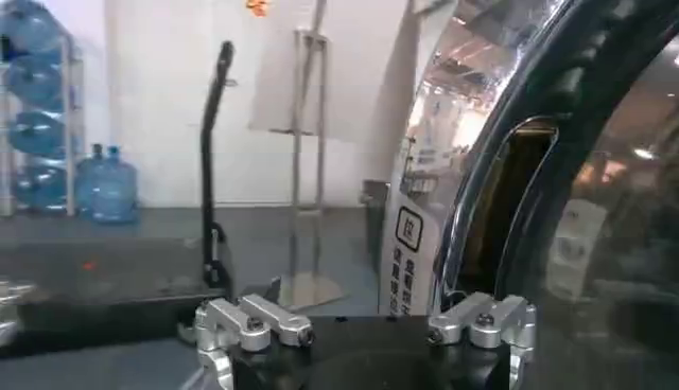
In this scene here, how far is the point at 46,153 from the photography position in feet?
5.794

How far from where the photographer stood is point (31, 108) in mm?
1706

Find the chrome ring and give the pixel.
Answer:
(467,96)

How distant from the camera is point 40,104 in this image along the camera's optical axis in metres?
1.716

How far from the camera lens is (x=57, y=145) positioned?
5.840ft

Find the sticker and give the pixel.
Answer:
(408,254)

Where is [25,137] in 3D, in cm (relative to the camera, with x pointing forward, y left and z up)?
(172.0, 159.2, 31.7)

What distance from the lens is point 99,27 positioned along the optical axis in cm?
183.2

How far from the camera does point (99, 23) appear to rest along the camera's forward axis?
6.004 ft

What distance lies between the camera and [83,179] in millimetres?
1848

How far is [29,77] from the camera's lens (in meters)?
1.681
